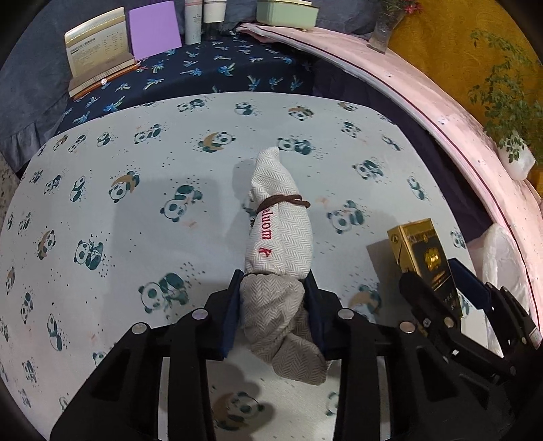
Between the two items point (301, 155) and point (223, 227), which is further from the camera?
point (301, 155)

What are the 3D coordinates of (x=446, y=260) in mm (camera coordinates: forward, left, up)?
(119, -136, -31)

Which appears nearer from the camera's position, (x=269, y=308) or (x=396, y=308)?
(x=269, y=308)

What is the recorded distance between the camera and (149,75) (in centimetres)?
33.7

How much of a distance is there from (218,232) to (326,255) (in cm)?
8.1

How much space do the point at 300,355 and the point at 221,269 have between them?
0.259ft

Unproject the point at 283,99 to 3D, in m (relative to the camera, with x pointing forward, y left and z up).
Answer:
(0.251, -0.015, 0.164)

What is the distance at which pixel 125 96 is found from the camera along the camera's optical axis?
0.287m

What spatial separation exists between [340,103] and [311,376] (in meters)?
0.338

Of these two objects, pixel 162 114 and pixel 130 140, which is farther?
pixel 162 114

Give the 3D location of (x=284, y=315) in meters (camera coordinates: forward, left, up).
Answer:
(0.085, -0.005, -0.042)

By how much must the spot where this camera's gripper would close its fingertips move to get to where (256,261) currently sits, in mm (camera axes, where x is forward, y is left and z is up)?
(-28, 8, 14)

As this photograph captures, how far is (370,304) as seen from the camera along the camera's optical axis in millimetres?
134

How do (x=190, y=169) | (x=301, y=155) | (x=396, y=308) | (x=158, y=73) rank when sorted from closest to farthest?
1. (x=396, y=308)
2. (x=190, y=169)
3. (x=301, y=155)
4. (x=158, y=73)

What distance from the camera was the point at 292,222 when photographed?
116 millimetres

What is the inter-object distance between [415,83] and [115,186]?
74.0 cm

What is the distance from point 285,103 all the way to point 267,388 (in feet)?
0.983

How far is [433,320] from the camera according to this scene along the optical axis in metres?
0.076

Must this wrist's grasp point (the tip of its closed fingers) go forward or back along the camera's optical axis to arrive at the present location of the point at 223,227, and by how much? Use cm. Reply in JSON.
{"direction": "forward", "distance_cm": 2.0}

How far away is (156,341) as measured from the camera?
2.52 inches

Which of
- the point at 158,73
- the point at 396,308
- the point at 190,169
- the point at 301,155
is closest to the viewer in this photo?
the point at 396,308

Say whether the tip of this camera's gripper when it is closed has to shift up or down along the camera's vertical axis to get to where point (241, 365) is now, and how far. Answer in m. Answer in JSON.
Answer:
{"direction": "down", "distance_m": 0.054}

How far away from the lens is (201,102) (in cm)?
23.0

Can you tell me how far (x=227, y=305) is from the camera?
0.281ft

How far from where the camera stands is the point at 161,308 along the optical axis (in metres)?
0.115

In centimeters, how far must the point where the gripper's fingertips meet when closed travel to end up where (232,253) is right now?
3.2

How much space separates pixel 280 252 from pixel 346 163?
143mm
